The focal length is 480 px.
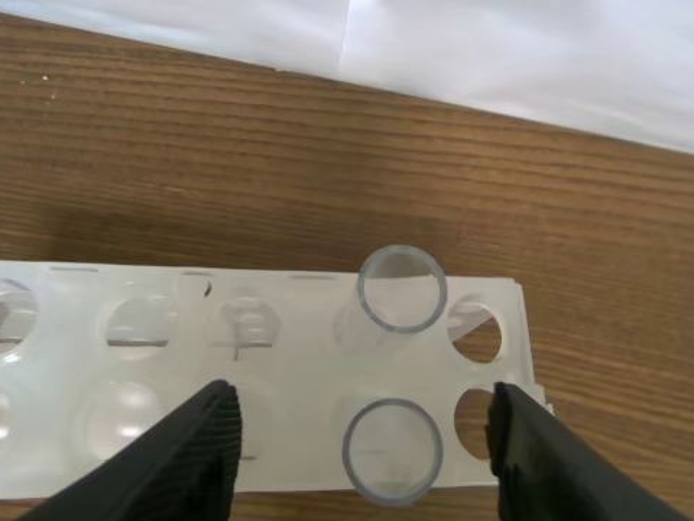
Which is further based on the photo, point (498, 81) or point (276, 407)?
point (498, 81)

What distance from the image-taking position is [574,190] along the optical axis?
0.861ft

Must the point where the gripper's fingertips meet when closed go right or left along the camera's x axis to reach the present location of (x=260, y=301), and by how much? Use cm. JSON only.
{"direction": "left", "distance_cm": 2.8}

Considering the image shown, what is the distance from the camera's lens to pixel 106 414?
0.385 ft

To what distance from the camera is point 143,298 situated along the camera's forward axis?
0.128m

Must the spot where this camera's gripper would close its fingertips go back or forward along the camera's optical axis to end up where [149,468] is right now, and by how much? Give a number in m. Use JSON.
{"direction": "back", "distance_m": 0.034}

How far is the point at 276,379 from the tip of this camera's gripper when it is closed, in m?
0.044

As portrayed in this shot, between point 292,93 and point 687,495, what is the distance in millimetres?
276

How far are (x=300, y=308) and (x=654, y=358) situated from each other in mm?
194

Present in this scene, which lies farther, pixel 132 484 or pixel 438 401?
pixel 438 401

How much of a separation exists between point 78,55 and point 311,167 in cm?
14.0

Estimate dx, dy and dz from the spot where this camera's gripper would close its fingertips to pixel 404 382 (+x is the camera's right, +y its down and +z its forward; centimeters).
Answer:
(1.3, 0.4, 3.8)

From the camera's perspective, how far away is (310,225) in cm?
23.3

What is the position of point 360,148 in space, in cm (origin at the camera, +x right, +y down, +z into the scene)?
(0.8, -6.0, 25.5)

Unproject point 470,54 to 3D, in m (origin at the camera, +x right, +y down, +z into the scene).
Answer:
(0.065, -0.108, 0.247)

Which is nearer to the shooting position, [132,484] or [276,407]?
[132,484]

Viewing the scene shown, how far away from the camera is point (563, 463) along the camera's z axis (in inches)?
2.63

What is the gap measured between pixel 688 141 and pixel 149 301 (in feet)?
0.997

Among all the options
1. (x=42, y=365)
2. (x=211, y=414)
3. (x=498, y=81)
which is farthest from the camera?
(x=498, y=81)

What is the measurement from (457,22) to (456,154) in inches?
2.59

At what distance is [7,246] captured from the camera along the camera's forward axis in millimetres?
216

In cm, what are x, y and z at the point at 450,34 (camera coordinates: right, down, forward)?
(5.3, -11.5, 23.9)

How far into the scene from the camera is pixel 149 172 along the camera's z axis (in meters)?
0.235

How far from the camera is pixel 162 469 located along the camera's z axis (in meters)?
0.066

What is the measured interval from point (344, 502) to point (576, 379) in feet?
0.399

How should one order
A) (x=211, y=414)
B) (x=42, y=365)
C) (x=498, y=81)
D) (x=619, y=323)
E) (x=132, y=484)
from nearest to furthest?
(x=132, y=484), (x=211, y=414), (x=42, y=365), (x=619, y=323), (x=498, y=81)

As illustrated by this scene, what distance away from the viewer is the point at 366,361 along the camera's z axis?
139 millimetres
